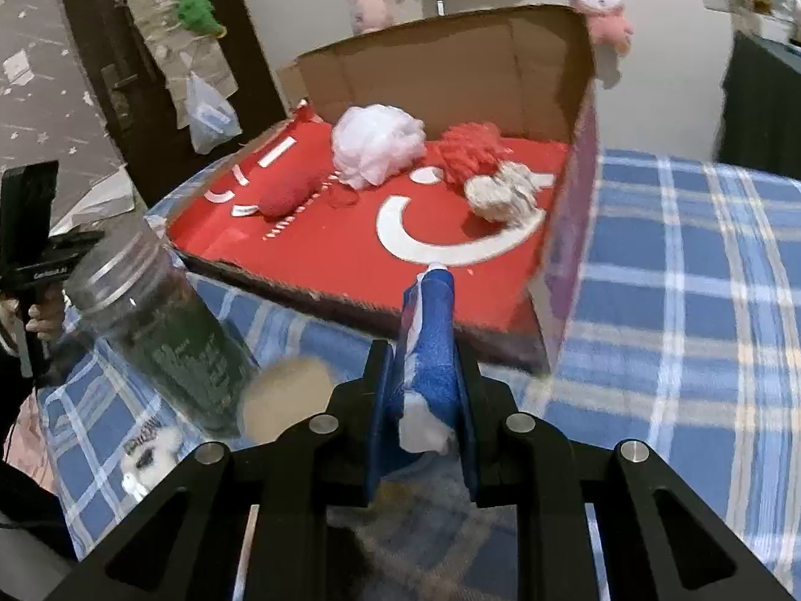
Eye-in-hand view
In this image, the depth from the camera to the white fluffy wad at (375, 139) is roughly 33.0 cm.
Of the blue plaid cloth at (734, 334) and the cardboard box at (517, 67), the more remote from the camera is the cardboard box.
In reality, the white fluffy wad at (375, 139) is 8.8 cm wide.
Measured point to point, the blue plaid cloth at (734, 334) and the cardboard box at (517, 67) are 28.8 cm apart.
